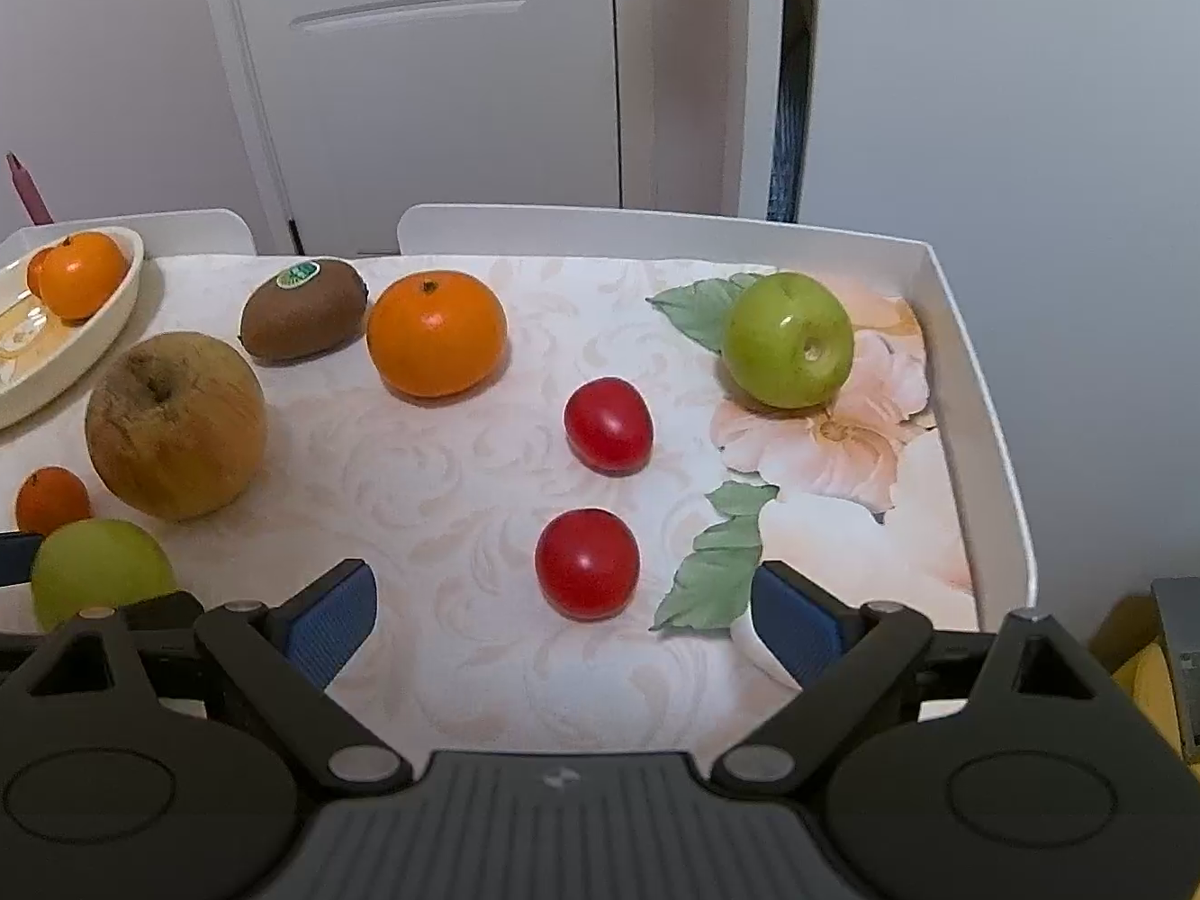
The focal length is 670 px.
[request] Looking at the green apple @ (x=787, y=346), how wide is it? Measure in cm. No need to be exact.
[reply] Roughly 5 centimeters.
[request] Looking at the picture, what's the actual width of the small orange fruit @ (x=437, y=326)? Measure in cm. No need to be exact.
[reply] Roughly 6 centimeters.
[request] How much is the distance from the kiwi @ (x=307, y=310) to the brownish apple @ (x=177, y=411)? Measure in cm. No need to be exact.
[reply] Roughly 10 centimeters.
[request] Between the small orange fruit @ (x=437, y=326) and the brownish apple @ (x=177, y=411), what's closest to the camera?
[reply] The brownish apple.
[request] Which of the green apple @ (x=787, y=346) and the kiwi @ (x=307, y=310) is at the greater distance from the camera?
[reply] The kiwi.
